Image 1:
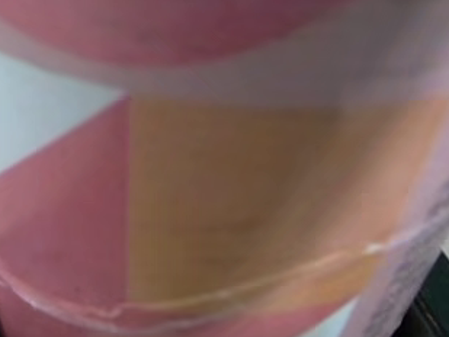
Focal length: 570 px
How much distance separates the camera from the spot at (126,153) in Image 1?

4.7 centimeters

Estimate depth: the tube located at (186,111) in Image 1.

4.5 centimeters

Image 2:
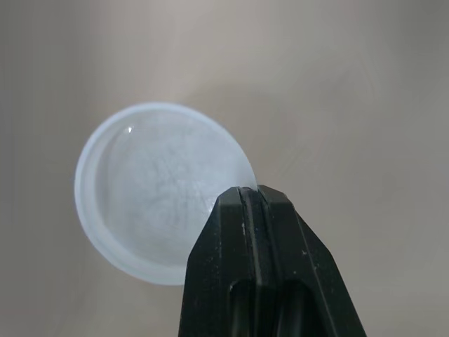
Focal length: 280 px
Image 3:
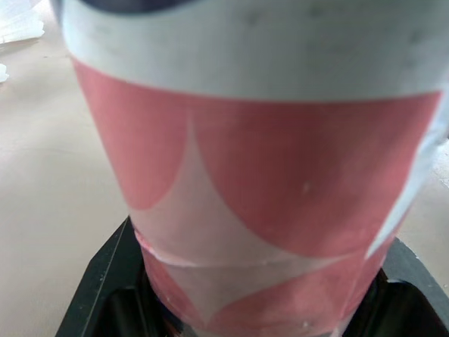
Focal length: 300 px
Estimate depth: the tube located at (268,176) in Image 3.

4.9 centimeters

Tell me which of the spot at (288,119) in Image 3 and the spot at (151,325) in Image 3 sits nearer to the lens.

The spot at (288,119) in Image 3

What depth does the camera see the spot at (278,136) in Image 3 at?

4.6 centimeters

